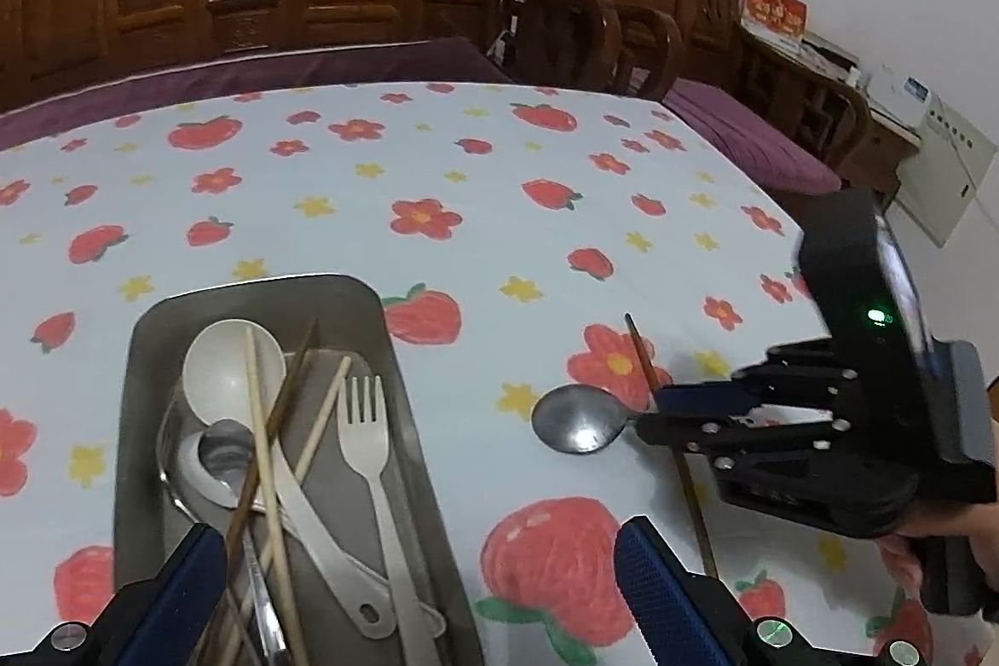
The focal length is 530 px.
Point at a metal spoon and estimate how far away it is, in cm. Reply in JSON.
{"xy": [576, 416], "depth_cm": 27.4}
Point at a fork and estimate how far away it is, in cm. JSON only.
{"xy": [363, 428], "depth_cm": 25.5}
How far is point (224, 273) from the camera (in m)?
0.331
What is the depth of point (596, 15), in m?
0.634
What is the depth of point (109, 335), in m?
0.290
